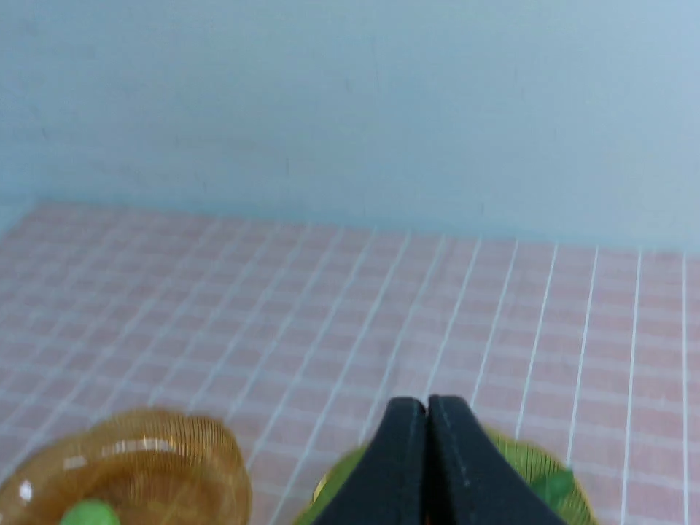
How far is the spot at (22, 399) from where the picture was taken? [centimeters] 56.6
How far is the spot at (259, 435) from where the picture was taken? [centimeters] 48.7
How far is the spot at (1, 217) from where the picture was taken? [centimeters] 79.0
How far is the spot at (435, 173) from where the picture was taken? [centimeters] 61.3
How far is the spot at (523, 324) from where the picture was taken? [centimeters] 52.4
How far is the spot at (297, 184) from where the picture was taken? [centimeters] 67.9
